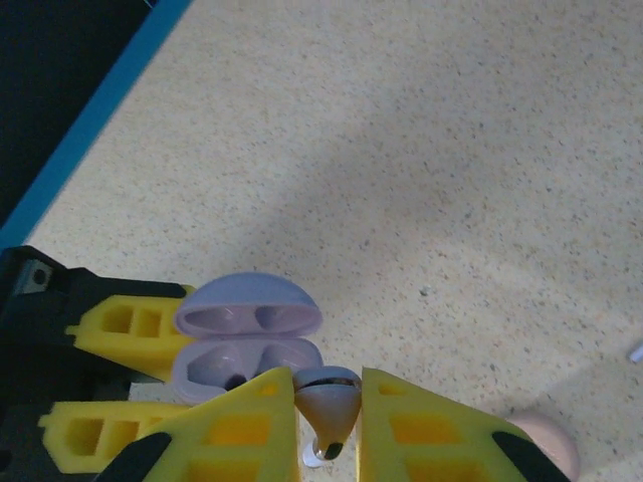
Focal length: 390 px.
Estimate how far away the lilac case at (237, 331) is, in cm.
12.4
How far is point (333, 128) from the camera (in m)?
0.390
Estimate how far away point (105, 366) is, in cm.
14.5
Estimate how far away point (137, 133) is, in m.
0.486
